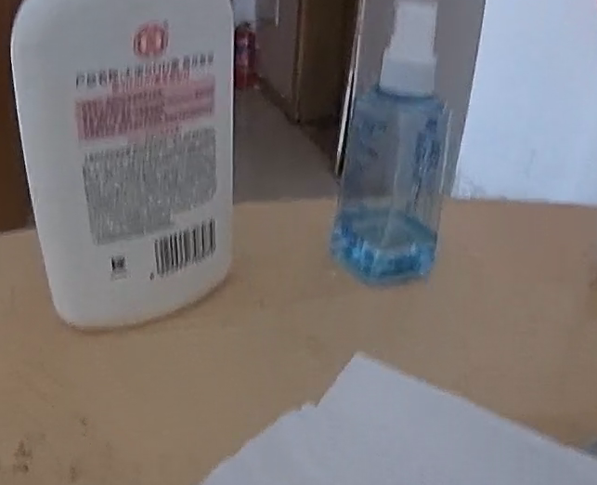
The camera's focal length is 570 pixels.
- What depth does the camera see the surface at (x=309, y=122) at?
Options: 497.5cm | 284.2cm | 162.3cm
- 284.2cm
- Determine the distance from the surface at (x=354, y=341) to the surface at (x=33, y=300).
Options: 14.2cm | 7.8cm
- 14.2cm
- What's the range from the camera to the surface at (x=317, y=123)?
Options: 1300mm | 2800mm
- 2800mm
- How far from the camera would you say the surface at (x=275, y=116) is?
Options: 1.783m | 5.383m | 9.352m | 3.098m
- 3.098m
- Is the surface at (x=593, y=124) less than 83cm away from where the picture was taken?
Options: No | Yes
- No
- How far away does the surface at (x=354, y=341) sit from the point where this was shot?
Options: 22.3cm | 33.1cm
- 22.3cm
